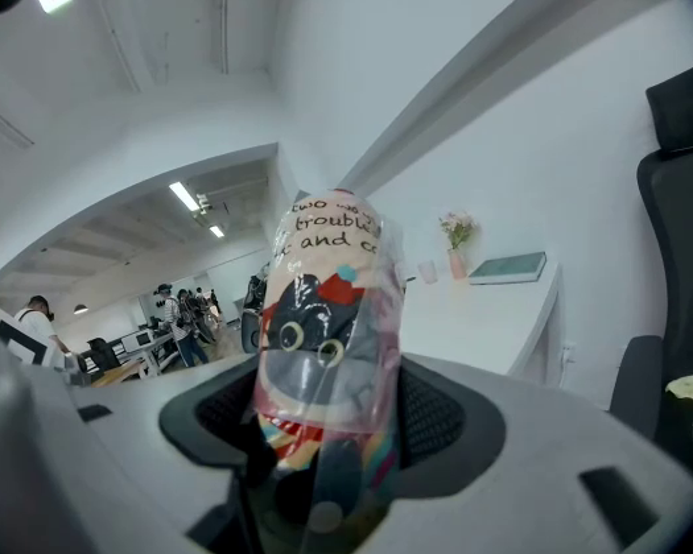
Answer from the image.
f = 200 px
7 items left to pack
**Give the depth of the spot located at <330, 318> relative to the camera. Answer in millimetres. Number only.**
75

**Of pixel <185, 202> and pixel <355, 127>, which one is farther from the camera?**
pixel <185, 202>

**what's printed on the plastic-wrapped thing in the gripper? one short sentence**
It has a cartoon animal face with big round eyes, and dark handwritten-style lettering above it.

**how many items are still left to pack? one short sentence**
There are 7 items left to pack.

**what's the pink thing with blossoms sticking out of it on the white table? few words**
A vase of flowers

**Estimate the camera's range to pixel <194, 193>. Answer in millimetres. Number only.**
2666

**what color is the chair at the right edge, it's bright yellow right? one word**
Black

